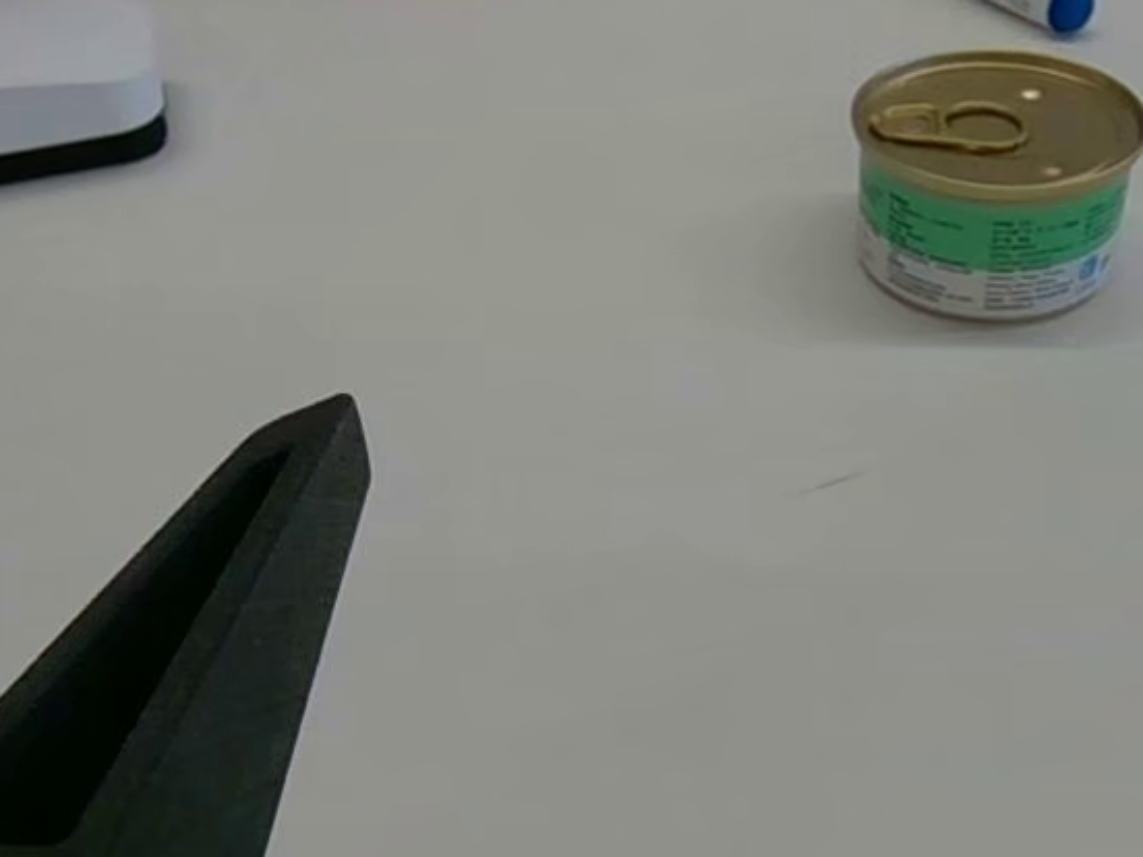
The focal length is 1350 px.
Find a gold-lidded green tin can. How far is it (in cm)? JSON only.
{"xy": [1001, 181], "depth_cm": 32.8}
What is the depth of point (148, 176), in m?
0.415
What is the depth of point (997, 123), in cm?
34.5
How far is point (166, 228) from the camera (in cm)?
39.4
